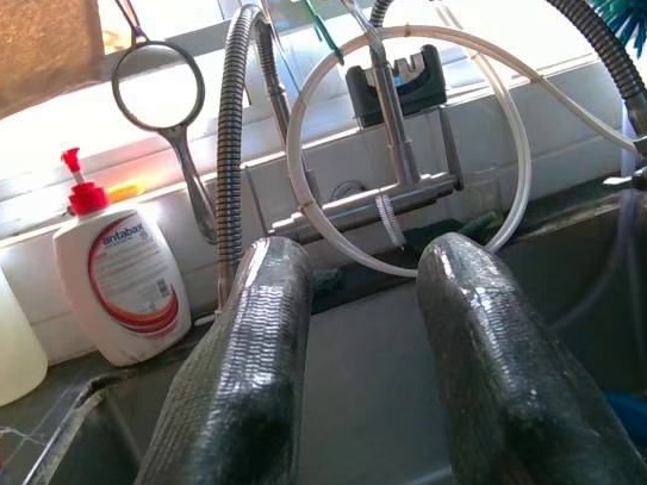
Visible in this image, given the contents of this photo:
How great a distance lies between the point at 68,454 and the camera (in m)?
0.342

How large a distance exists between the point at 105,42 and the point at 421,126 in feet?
1.007

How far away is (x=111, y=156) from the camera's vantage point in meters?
0.527

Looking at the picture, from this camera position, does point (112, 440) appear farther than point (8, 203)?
No

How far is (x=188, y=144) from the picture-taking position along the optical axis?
1.517 ft

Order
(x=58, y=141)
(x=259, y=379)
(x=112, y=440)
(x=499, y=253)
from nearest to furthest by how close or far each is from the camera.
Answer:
(x=259, y=379) < (x=112, y=440) < (x=499, y=253) < (x=58, y=141)

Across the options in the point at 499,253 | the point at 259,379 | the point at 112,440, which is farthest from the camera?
the point at 499,253

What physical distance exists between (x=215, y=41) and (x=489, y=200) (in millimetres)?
311

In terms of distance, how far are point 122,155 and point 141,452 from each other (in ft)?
1.013

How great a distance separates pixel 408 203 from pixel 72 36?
0.341 metres

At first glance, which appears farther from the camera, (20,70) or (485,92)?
(485,92)

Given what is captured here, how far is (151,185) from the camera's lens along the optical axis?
0.502m

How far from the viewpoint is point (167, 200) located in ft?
1.536

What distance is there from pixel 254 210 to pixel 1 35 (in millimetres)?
271

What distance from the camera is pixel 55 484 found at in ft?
1.039

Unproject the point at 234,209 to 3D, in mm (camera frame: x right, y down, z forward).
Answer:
(-51, -19, 271)

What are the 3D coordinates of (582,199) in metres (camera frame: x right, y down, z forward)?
(0.268, -0.045, 0.481)

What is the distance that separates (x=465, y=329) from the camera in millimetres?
71

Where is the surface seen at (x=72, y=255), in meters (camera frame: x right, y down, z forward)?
(-0.211, 0.011, 0.399)

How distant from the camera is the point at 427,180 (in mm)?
441

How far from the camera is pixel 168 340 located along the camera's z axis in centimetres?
43.4

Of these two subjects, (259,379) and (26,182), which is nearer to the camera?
(259,379)

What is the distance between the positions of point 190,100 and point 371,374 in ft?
1.042
